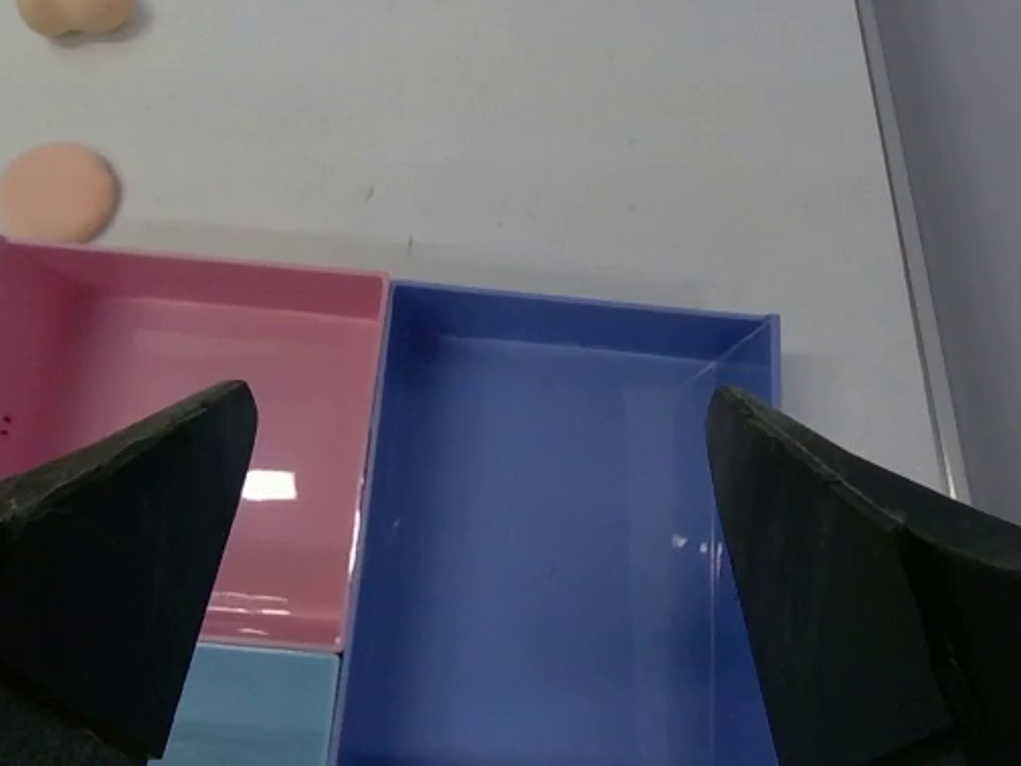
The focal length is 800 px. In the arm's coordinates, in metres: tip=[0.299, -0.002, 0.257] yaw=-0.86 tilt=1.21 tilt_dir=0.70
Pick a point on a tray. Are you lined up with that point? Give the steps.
Tray: at (550, 631)
Going straight down, the gripper lands at: (479, 510)
Gap right in the picture ≈ 0.034 m
Gap up in the picture ≈ -0.054 m
Picture right, in the arm's axes = (cos(yaw), sin(yaw)) = (cos(-0.86), sin(-0.86)) = (0.652, -0.758)
Picture up, in the arm's axes = (-sin(yaw), cos(yaw)) = (0.758, 0.652)
Move = gap right * picture right + gap up * picture up = 0.034 * (0.652, -0.758) + (-0.054) * (0.758, 0.652) = (-0.019, -0.061) m
New position = tip + move = (0.299, -0.002) + (-0.019, -0.061) = (0.280, -0.063) m
Length of the move = sqrt((-0.019)^2 + (-0.061)^2) = 0.064 m
Lined up (within 0.02 m)? 0.064 >= 0.02, so no
